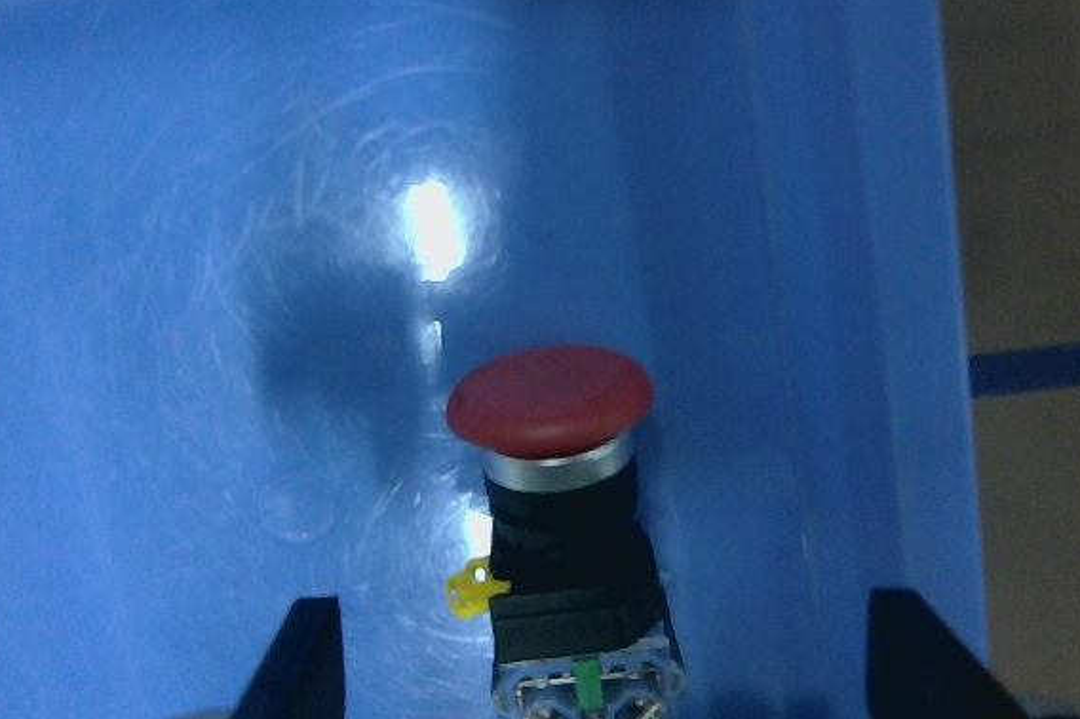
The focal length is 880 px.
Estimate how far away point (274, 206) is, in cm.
17.3
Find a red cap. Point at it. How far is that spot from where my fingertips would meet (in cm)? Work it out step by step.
Where the fingertips would meet: pixel (598, 614), depth ≈ 16.0 cm
Red cap: pixel (556, 400), depth ≈ 16.3 cm
Forward = object depth − fingertip depth = 16.3 − 16.0 = 0.3 cm
Right of the fingertips ≈ -0.8 cm
Down from the fingertips ≈ -3.9 cm
Straight-line distance = √(forward² + right² + down²) = √(0.3² + (-0.8)² + (-3.9)²) = 4.0 cm
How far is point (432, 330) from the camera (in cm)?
17.8
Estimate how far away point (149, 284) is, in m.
0.177
